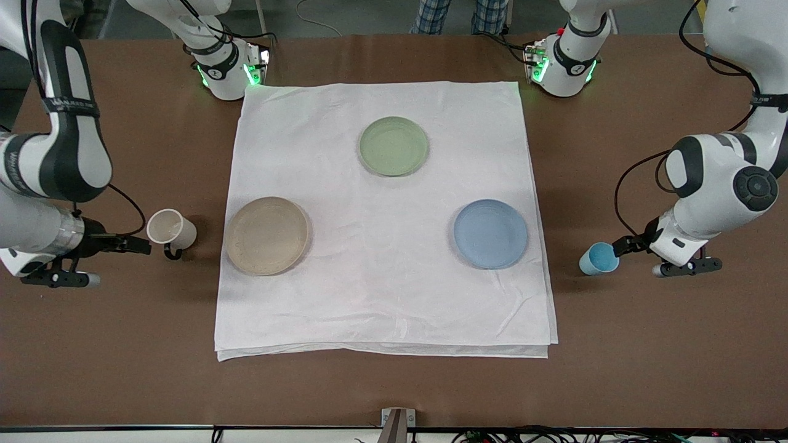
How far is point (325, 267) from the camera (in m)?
1.086
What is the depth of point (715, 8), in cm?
62.6
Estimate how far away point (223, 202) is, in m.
1.168
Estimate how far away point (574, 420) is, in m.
0.952
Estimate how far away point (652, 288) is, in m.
1.060
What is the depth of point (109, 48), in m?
1.377
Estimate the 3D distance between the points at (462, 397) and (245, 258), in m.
0.678
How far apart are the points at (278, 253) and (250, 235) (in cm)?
10.0
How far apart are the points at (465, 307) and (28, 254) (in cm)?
88.9
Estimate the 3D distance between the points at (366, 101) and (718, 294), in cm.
112.8
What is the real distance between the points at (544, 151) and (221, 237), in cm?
98.2
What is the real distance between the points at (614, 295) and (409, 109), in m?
0.794
